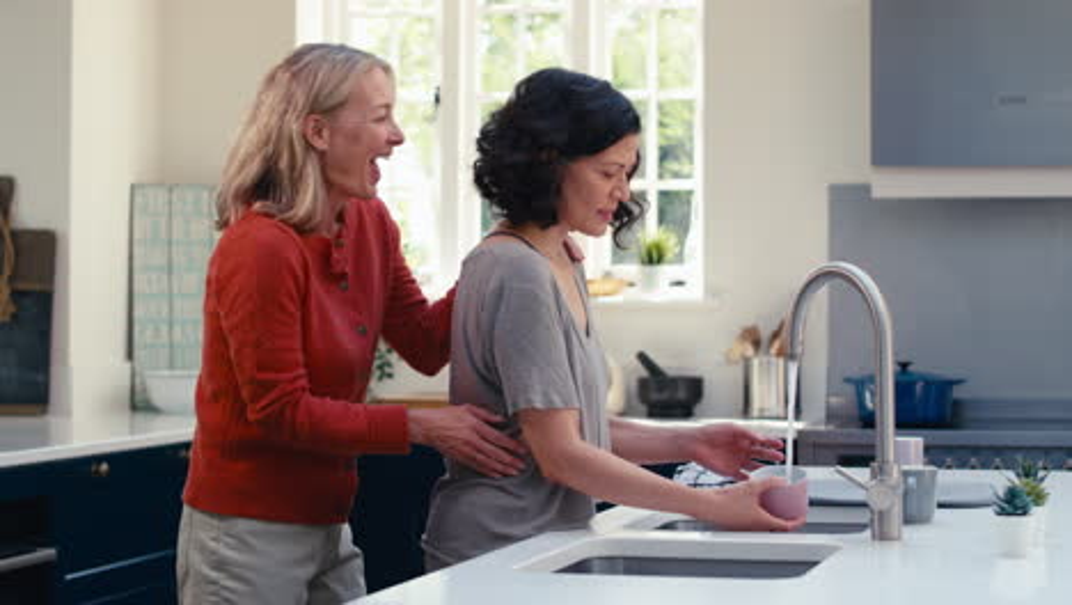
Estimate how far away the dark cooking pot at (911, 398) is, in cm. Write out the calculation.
Edge pixels: (843, 380), (965, 380)
Real size ≈ 35.0 cm
Apparent size = 965 - 843 = 122 px
Focal length ≈ 1680 px
Distance = focal length * real size / apparent size = 1680 * 35.0 / 122 = 482.0 cm
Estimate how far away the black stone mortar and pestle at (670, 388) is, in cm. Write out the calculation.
Edge pixels: (647, 353), (647, 416)
Real size ≈ 19.7 cm
Apparent size = 416 - 353 = 63 px
Distance = focal length * real size / apparent size = 1680 * 19.7 / 63 = 525.3 cm
